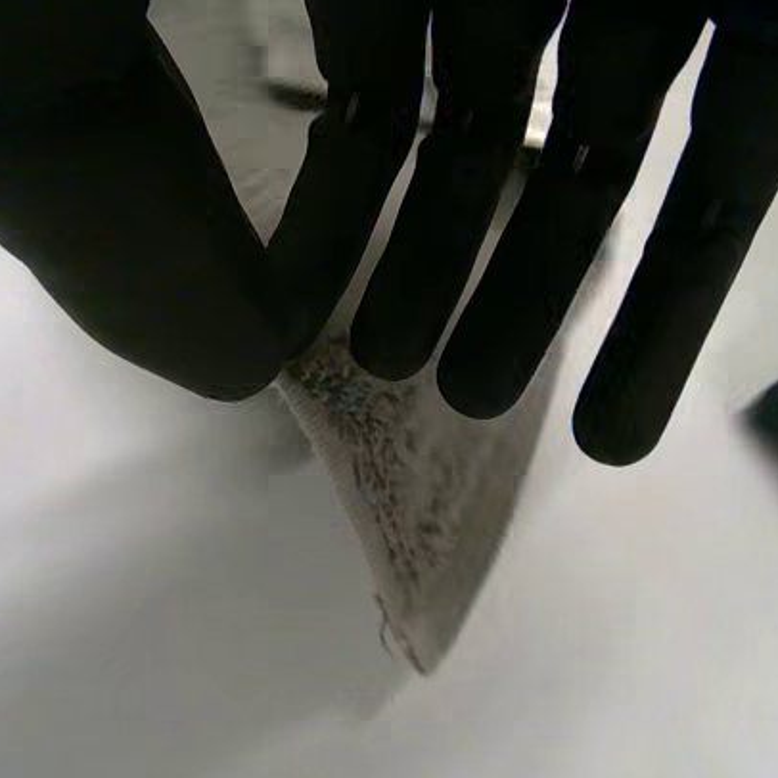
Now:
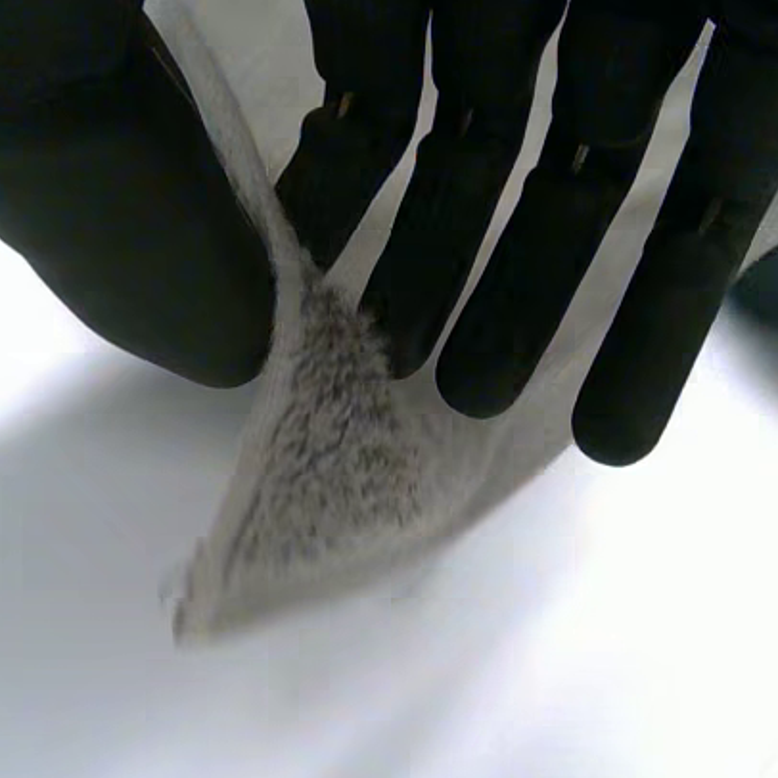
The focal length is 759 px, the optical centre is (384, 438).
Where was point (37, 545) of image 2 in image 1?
[163, 680]
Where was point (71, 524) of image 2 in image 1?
[194, 658]
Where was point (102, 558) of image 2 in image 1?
[223, 692]
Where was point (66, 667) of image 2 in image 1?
out of view
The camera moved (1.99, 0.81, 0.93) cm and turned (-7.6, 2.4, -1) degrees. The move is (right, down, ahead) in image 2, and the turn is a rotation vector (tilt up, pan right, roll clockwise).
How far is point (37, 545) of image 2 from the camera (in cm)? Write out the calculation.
In image 1: (163, 680)
Lens distortion: small
With the camera's turn undone = (163, 680) rotated by (7.6, -2.4, 1) degrees = (133, 571)
Parallax in x = 133 − 37 = 96 px
Pixels from centre = 133 − 384 = -251 px
Depth = (focal length × move right − pixels from centre × move ahead) / parallax = (759 × 1.99 − (-251) × 0.93) / 96 = (1510.41 − (-233.43)) / 96 = 1743.84 / 96 = 18.2 cm
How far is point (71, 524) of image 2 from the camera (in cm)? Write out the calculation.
In image 1: (194, 658)
Lens distortion: small
With the camera's turn undone = (194, 658) rotated by (7.6, -2.4, 1) degrees = (163, 551)
Parallax in x = 163 − 71 = 92 px
Pixels from centre = 163 − 384 = -221 px
Depth = (focal length × move right − pixels from centre × move ahead) / parallax = (759 × 1.99 − (-221) × 0.93) / 92 = (1510.41 − (-205.53)) / 92 = 1715.94 / 92 = 18.7 cm
